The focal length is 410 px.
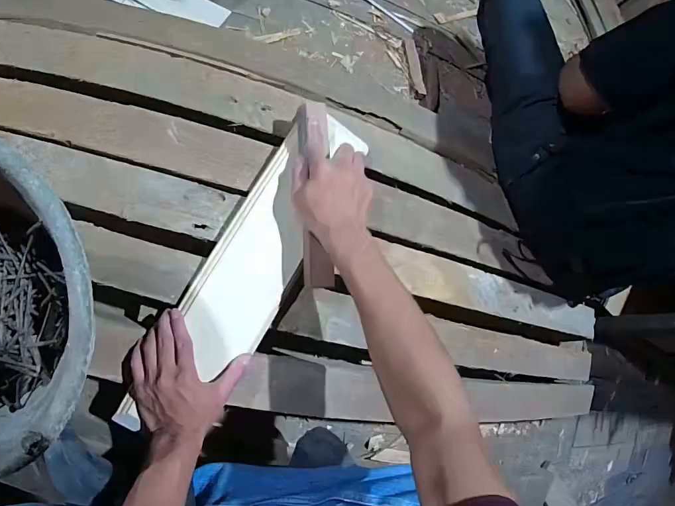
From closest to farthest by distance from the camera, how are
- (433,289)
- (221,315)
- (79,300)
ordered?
(79,300) < (221,315) < (433,289)

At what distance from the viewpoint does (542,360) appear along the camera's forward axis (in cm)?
75.8

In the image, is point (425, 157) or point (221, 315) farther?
point (425, 157)

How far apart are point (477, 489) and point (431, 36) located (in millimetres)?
919

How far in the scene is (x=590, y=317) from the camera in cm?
81.9

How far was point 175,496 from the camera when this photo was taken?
0.316 m

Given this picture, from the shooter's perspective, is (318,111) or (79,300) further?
(318,111)

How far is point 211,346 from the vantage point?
43.3 centimetres

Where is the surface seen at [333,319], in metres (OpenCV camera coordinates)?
(-0.004, 0.088, 0.537)

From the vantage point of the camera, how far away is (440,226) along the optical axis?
64.6 cm

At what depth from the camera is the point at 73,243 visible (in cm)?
24.0

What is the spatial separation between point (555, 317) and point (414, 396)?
0.562 metres

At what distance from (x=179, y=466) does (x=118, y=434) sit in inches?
6.66

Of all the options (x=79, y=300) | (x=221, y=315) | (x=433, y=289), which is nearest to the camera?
(x=79, y=300)

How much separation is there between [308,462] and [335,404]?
98 mm

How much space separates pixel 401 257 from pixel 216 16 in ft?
1.562

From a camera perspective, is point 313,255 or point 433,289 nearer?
point 313,255

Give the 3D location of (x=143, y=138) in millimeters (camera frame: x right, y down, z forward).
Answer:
(-239, -144, 451)

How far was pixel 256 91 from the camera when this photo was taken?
527mm

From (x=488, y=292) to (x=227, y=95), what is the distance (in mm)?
525

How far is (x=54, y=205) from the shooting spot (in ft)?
0.765

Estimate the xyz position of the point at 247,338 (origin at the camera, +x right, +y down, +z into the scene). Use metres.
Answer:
(-0.103, 0.101, 0.462)

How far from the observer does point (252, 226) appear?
474mm
